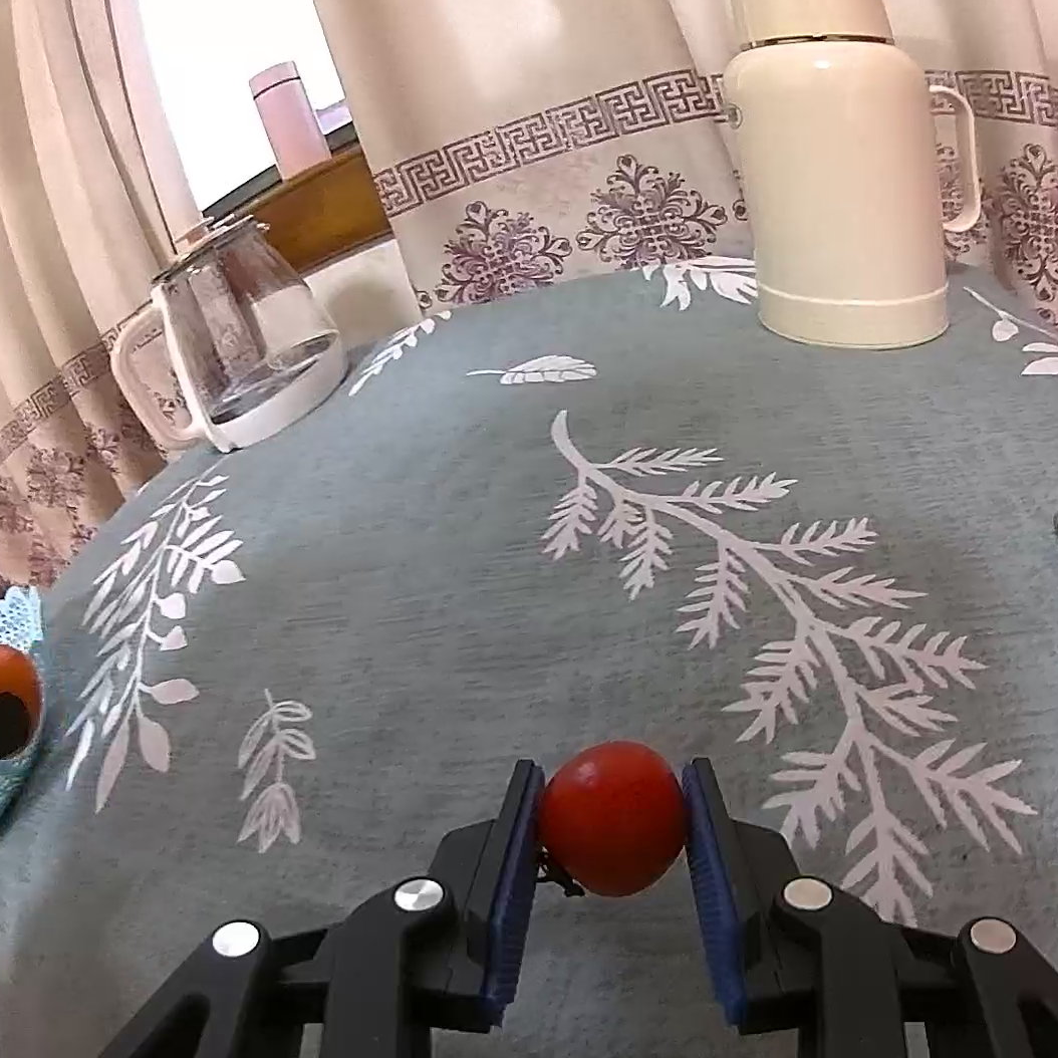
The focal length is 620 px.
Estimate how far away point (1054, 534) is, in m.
0.18
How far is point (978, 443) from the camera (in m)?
0.22
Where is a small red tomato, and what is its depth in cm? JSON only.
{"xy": [612, 830], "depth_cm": 10.4}
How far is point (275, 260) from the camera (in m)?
0.41
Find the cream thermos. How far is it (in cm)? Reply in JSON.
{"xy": [845, 169], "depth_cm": 23.8}
